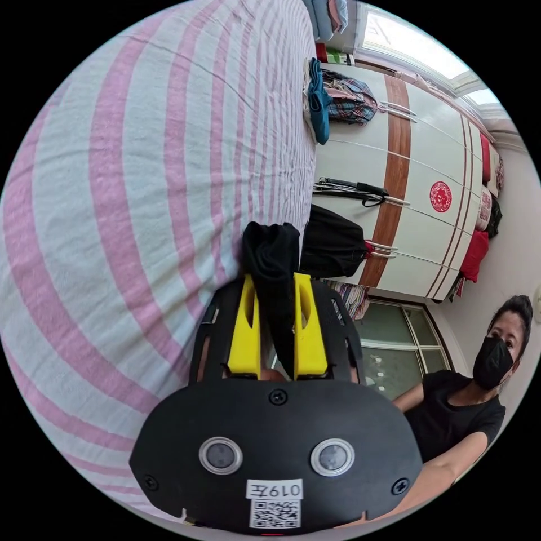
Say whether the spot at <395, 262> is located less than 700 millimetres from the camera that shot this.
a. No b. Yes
a
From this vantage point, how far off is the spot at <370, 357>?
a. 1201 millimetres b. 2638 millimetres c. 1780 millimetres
c
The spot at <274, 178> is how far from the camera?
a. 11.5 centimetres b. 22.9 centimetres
b
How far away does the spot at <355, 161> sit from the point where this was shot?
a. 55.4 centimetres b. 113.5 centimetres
b
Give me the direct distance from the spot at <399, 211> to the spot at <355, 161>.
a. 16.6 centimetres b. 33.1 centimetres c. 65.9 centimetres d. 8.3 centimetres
c
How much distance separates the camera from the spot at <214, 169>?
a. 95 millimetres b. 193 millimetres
a
